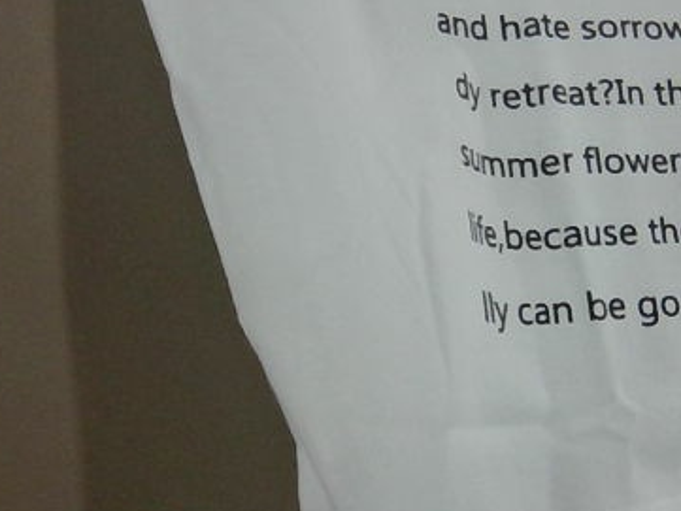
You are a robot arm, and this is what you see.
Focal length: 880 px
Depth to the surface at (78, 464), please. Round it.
9 in.
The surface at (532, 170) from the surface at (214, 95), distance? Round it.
4 in.
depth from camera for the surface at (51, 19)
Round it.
10 in.
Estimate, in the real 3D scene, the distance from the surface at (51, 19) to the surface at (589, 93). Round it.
6 in.
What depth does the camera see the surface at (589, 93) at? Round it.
10 in.
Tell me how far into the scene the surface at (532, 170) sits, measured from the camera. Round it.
10 in.
